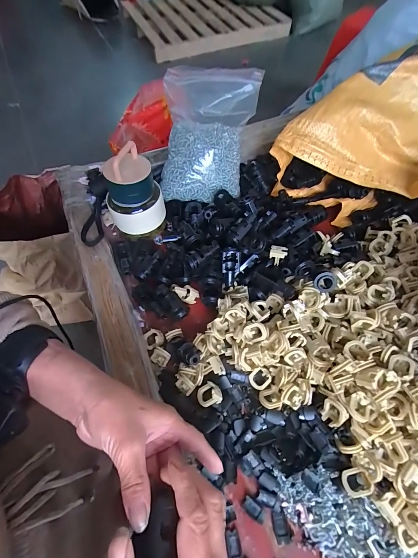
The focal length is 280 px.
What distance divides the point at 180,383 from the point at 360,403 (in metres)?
0.19

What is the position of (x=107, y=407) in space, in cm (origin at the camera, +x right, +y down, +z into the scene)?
(-8.0, 10.2, 22.1)

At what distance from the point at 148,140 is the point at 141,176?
0.47m

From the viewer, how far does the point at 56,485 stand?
26.5 centimetres

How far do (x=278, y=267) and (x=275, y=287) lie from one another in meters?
0.04

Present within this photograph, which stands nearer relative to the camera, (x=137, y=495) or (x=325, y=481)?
(x=137, y=495)

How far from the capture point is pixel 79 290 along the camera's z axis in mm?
859

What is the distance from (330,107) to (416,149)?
144mm

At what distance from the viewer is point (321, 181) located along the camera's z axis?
49.3 cm

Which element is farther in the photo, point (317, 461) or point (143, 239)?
point (143, 239)

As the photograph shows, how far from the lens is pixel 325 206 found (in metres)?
0.46

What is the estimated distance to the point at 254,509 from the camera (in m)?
0.28

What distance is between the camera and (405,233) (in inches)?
15.17

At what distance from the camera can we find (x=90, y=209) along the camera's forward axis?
436 mm

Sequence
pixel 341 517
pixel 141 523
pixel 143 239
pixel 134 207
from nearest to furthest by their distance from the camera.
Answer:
1. pixel 141 523
2. pixel 341 517
3. pixel 134 207
4. pixel 143 239

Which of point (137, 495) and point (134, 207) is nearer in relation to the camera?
point (137, 495)

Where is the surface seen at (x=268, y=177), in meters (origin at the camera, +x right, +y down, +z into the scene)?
(0.106, -0.182, 0.493)

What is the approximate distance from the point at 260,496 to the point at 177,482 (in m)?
0.14

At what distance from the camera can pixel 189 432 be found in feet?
0.81

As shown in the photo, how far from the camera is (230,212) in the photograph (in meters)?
0.40

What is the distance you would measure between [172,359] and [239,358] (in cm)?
8.5

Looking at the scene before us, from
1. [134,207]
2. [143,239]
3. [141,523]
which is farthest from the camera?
[143,239]

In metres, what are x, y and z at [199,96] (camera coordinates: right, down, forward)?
(-0.015, -0.286, 0.424)
